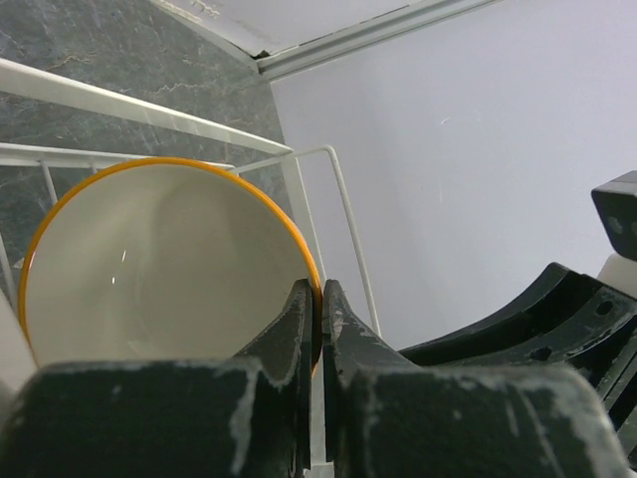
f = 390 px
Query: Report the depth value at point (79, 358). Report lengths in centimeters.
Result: 15.6 centimeters
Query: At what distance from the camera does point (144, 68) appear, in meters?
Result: 0.323 meters
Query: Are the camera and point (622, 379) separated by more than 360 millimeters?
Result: no
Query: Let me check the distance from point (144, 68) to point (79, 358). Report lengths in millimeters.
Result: 259 millimeters
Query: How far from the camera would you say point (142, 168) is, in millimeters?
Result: 149 millimeters
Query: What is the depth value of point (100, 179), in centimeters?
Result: 14.7 centimeters
